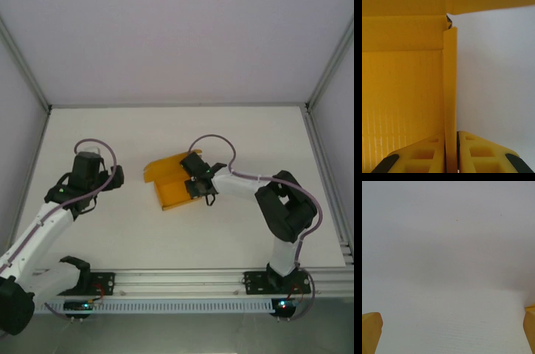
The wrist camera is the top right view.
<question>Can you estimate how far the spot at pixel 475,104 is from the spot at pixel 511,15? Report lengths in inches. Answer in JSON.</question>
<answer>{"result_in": 2.8}</answer>
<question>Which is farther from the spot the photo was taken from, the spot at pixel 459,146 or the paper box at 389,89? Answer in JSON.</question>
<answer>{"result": "paper box at 389,89"}</answer>
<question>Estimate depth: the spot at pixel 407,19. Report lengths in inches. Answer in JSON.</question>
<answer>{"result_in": 3.9}</answer>
